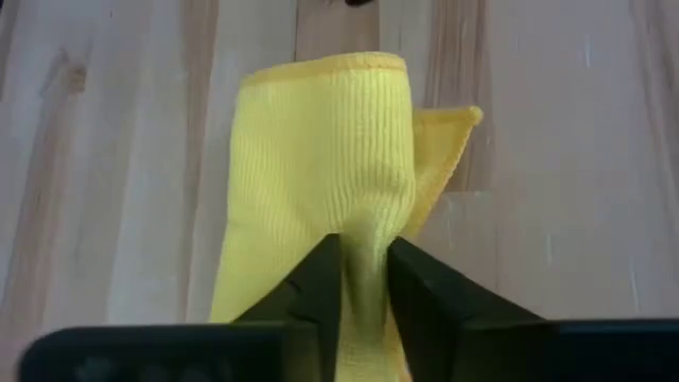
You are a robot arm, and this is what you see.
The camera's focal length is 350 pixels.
Q1. I'm the arm. In my wrist camera, how far is the yellow towel at pixel (345, 158) above or below where I'm pointing? (Unit: cm)
A1. 2.7cm up relative to the gripper axis.

Q2. how far forward must the claw go to be level with the yellow towel at pixel (345, 158)
(Unit: cm)
A2. 0.9cm forward.

Q3. Looking at the image, how far left or right of the fingertips is the yellow towel at pixel (345, 158)? (Unit: cm)
A3. Best guess: 0.8cm left.

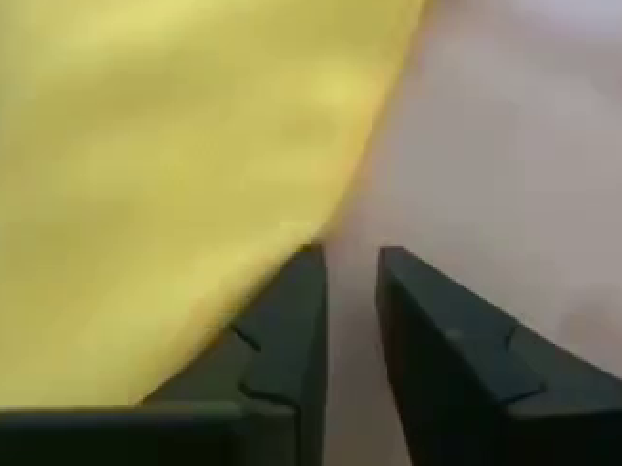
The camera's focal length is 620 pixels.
Q4. I'm the arm. In my wrist camera, how far is the yellow cloth at pixel (37, 117) above or below where I'm pointing? (Unit: cm)
A4. 2.1cm up relative to the gripper axis.

Q5. how far forward must the claw go to be level with the yellow cloth at pixel (37, 117)
(Unit: cm)
A5. 2.6cm forward.

Q6. Looking at the image, how far left or right of the fingertips is the yellow cloth at pixel (37, 117)? (Unit: cm)
A6. Best guess: 6.6cm left.

